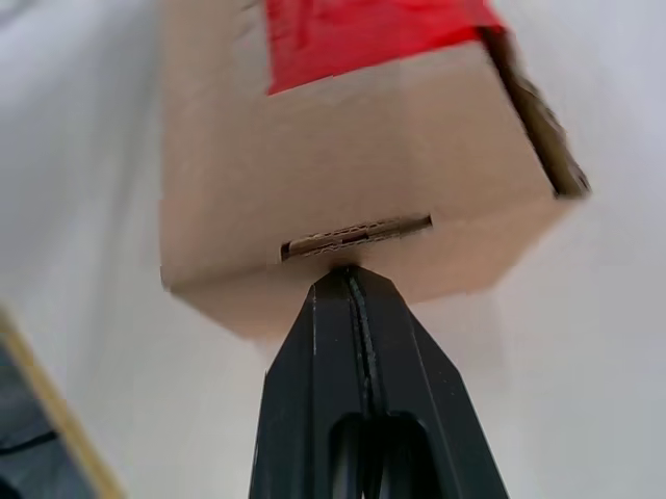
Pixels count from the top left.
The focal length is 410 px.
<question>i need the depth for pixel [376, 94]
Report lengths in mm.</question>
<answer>94</answer>
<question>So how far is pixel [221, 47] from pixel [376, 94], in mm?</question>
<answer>47</answer>
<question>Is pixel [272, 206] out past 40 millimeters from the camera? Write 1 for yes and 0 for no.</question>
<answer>1</answer>
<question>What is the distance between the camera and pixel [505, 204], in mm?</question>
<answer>81</answer>
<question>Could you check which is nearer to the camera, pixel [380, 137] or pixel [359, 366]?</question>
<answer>pixel [359, 366]</answer>
